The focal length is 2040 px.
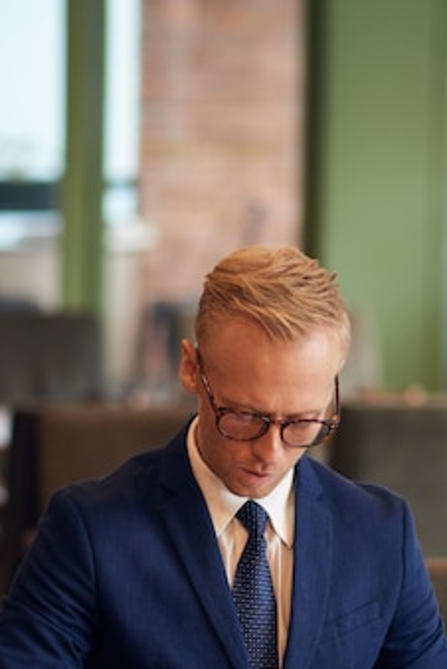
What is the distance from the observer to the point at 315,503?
2.54m

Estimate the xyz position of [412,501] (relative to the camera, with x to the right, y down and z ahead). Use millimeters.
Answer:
(465, 411, 4995)

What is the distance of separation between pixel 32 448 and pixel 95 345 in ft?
8.76

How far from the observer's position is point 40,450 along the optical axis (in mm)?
4783

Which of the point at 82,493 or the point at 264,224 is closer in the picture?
the point at 82,493

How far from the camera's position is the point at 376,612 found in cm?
253

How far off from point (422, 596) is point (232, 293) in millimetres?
509

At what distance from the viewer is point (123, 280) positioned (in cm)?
903

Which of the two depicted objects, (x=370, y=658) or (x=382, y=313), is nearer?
(x=370, y=658)

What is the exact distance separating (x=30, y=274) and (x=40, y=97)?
77 cm

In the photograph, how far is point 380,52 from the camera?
7.58 metres

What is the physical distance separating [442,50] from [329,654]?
17.8ft

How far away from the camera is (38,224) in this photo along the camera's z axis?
9017 mm

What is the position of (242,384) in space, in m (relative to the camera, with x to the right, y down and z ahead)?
(0.02, 0.06, 2.35)

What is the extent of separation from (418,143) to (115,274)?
1875 mm

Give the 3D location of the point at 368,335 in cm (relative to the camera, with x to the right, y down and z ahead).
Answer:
(51, 0, 720)

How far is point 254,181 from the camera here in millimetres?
8984

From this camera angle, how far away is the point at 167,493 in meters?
2.50

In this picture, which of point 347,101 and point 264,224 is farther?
point 264,224

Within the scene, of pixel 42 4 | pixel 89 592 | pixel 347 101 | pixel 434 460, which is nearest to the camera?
pixel 89 592

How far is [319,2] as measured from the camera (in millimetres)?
7657

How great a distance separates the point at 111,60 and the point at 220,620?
22.1 feet

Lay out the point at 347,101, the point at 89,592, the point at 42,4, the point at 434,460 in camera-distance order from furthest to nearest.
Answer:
1. the point at 42,4
2. the point at 347,101
3. the point at 434,460
4. the point at 89,592
